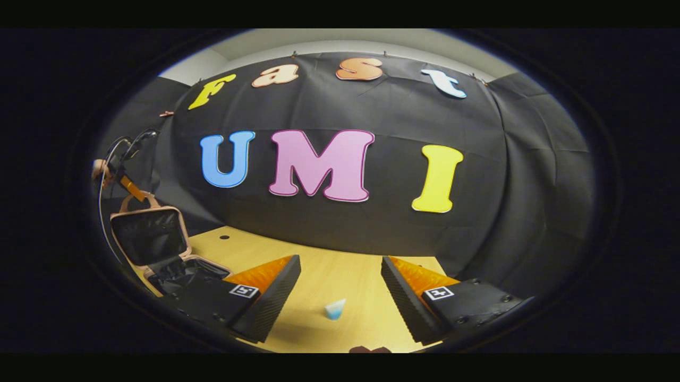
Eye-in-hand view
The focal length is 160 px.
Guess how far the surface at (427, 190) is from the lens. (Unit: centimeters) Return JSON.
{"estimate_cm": 51.1}
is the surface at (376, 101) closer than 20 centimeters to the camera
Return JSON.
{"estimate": false}
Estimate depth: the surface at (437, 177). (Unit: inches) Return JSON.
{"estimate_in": 19.3}
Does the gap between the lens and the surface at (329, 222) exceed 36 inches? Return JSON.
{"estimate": false}
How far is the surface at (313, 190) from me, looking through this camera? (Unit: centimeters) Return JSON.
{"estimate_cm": 57.8}
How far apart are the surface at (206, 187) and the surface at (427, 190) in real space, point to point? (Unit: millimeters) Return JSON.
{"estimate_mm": 1043}
